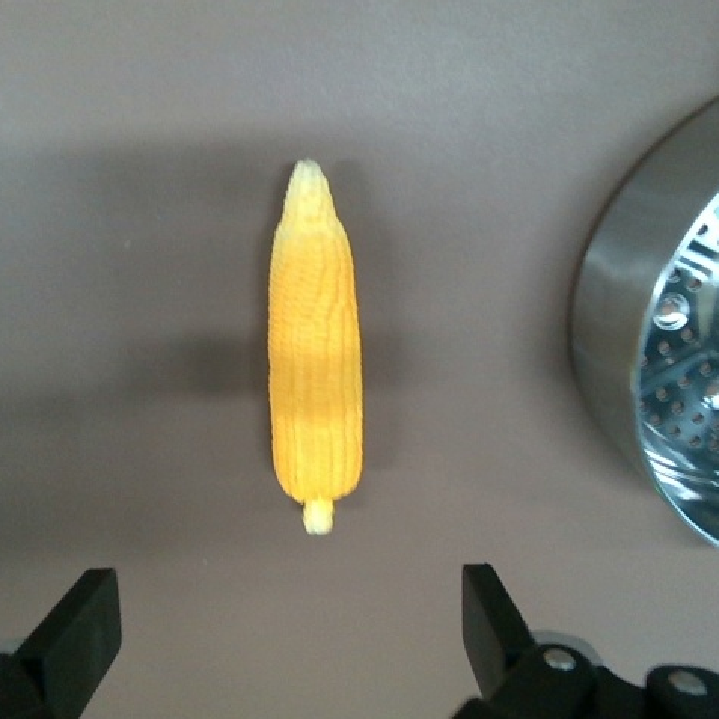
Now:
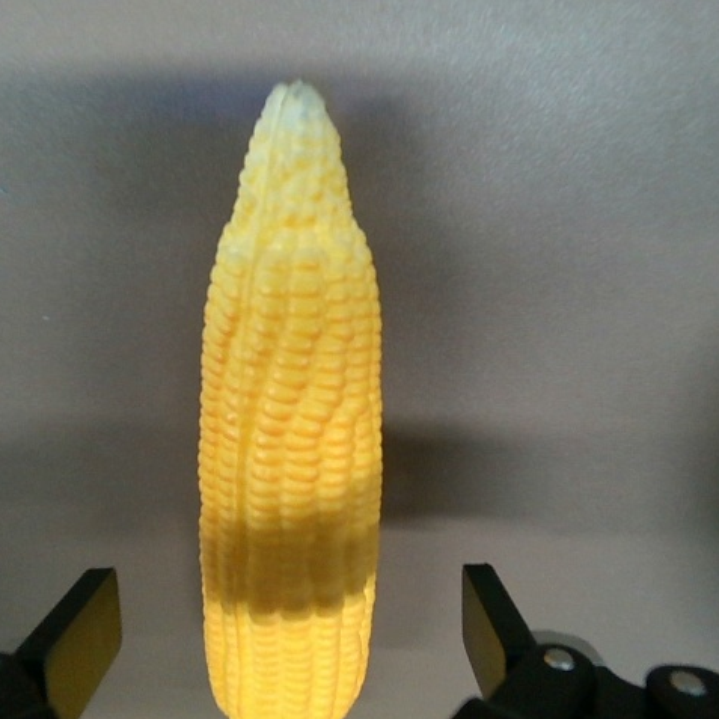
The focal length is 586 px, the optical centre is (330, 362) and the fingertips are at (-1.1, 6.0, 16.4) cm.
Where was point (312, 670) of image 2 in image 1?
[333, 447]
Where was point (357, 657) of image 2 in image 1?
[356, 448]
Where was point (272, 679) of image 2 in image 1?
[312, 456]
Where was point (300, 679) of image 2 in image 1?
[327, 452]
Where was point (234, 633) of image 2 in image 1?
[291, 431]
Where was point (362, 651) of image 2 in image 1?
[358, 446]
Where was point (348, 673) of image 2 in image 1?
[352, 456]
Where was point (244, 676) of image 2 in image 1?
[299, 453]
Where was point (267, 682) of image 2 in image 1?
[309, 457]
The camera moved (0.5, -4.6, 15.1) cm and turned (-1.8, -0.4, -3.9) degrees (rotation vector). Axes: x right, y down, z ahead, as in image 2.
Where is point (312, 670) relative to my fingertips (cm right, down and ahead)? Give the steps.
In image 1: (333, 447)
Lens distortion: small
Without the rotation = (333, 447) rotated by (1.8, 0.4, 3.9) degrees = (332, 428)
Parallax in y = 428 - 670 = -242 px
Pixels from centre = 428 - 362 = 66 px
Depth = (focal length * move down - pixels from centre * move ahead) / parallax = (586 * (-4.6) - 66 * 15.1) / (-242) = (-2695.6 - 996.6) / (-242) = -3692.2 / (-242) = 15.3 cm
Right of the camera = (x - centre x) * depth / focal length = (312 - 330) * 15.3 / 586 = -0.5 cm
Down from the camera = (y - centre y) * depth / focal length = (670 - 362) * 15.3 / 586 = 8.0 cm
From the fingertips = (right, down, depth) - fingertips = (-0.5, 8.0, 15.3) - (-1.1, 6.0, 16.4) = (0.6, 2.0, -1.1) cm
Would closing now pinch that exact spot? no
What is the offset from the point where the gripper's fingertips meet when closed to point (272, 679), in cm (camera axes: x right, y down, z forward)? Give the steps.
In image 1: (312, 456)
Lens distortion: small
Without the rotation = (312, 456) rotated by (1.8, 0.4, 3.9) degrees = (310, 436)
Parallax in y = 436 - 679 = -243 px
Pixels from centre = 436 - 362 = 74 px
Depth = (focal length * move down - pixels from centre * move ahead) / parallax = (586 * (-4.6) - 74 * 15.1) / (-243) = (-2695.6 - 1117.4) / (-243) = -3813 / (-243) = 15.7 cm
Right of the camera = (x - centre x) * depth / focal length = (272 - 330) * 15.7 / 586 = -1.6 cm
Down from the camera = (y - centre y) * depth / focal length = (679 - 362) * 15.7 / 586 = 8.5 cm
From the fingertips = (right, down, depth) - fingertips = (-1.6, 8.5, 15.7) - (-1.1, 6.0, 16.4) = (-0.5, 2.5, -0.7) cm
Would closing now pinch that exact spot? no
